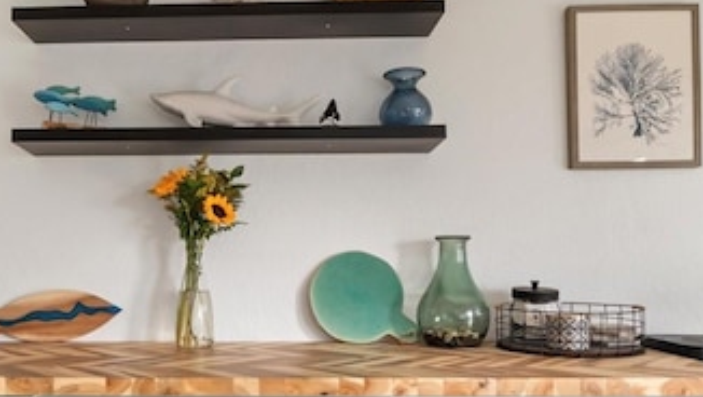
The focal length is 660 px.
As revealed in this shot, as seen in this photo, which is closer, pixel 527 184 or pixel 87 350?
pixel 87 350

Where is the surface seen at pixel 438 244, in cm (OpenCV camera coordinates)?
(26, 15, 210)

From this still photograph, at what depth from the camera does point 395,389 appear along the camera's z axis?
1458mm

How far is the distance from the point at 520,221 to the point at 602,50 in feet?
1.87

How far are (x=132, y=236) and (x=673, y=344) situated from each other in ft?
5.17

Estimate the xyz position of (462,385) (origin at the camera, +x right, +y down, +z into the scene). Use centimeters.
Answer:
(24, 41, 147)

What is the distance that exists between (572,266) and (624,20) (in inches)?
30.1

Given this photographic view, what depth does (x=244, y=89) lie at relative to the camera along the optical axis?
208 cm

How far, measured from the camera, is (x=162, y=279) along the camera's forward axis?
200cm

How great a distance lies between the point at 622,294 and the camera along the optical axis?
2.18 m

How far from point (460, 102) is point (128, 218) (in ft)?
3.61

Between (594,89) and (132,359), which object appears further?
(594,89)

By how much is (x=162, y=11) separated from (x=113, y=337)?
0.99m

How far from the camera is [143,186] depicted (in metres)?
2.03

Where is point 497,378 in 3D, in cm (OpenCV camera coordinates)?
(31, 40, 149)

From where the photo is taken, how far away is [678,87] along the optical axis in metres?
2.22

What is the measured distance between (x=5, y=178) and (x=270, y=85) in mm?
889

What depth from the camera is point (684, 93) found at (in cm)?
222

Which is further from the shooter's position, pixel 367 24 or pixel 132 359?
pixel 367 24

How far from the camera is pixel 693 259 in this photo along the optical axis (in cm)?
221

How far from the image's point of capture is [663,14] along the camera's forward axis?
224 centimetres
